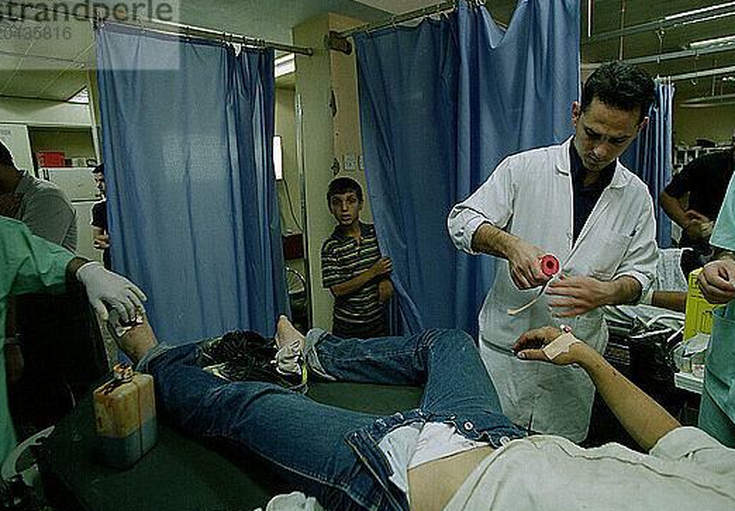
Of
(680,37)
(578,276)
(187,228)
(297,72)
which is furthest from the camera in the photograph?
(680,37)

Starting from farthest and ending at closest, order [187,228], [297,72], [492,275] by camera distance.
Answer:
1. [297,72]
2. [187,228]
3. [492,275]

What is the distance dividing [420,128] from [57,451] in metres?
1.78

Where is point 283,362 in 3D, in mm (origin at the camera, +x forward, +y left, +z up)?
(1420, 259, -334)

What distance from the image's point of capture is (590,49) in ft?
13.7

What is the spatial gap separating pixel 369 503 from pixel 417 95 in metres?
1.77

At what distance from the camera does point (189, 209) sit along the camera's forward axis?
2.29 meters

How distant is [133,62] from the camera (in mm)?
2045

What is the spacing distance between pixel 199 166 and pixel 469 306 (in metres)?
1.49

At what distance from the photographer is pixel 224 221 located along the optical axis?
2.41m

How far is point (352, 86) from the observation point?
288cm

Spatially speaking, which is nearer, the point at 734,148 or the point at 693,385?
the point at 693,385

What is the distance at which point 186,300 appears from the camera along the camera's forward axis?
2313 mm

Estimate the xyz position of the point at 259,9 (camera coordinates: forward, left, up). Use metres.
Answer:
(2.72, 0.63, 1.46)

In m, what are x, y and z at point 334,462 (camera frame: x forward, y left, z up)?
(0.97, 0.07, -0.44)

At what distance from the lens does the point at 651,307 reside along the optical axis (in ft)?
7.18

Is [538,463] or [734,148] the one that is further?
[734,148]

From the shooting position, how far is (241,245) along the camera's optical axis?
2480mm

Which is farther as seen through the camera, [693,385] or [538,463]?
[693,385]

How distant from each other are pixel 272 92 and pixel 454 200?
126 centimetres

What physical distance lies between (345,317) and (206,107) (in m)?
1.26

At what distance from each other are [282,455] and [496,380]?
0.79m

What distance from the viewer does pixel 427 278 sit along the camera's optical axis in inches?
87.2
